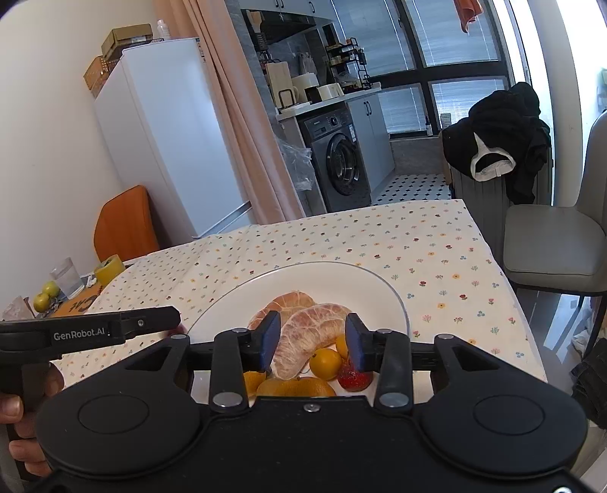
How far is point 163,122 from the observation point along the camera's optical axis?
2.912 ft

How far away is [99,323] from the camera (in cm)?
12.1

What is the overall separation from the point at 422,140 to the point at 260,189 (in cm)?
176.6

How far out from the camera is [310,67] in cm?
221.2

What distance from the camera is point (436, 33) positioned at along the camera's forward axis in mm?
1715

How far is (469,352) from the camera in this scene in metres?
0.07

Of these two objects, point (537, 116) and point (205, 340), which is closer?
point (205, 340)

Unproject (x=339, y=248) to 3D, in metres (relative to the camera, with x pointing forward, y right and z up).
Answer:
(0.380, 0.036, 0.003)

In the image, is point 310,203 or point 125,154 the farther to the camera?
point 310,203

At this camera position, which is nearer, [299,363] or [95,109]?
[299,363]

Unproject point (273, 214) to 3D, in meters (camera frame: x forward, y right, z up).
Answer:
(1.331, -0.187, 0.173)

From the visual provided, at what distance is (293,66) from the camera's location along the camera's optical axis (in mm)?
2108

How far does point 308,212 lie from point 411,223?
132.2 cm

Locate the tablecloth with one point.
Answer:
(436, 243)

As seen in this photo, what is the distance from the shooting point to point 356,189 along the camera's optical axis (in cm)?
200.5

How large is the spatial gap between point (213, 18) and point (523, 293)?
5.348 ft

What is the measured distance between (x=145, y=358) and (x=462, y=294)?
25.5 cm

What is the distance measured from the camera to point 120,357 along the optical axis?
0.30m
